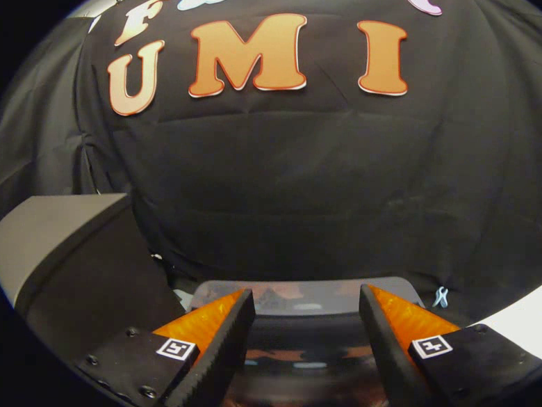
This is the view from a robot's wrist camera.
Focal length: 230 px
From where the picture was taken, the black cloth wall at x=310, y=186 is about 74.2 cm away.
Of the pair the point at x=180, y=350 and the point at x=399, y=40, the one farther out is the point at x=399, y=40.
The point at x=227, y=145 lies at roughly 72.2 cm from the camera.
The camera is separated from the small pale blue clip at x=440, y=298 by 89.0 cm.
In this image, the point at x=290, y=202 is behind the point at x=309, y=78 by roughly 19.7 cm.
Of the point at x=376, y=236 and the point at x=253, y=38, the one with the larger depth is the point at x=376, y=236.
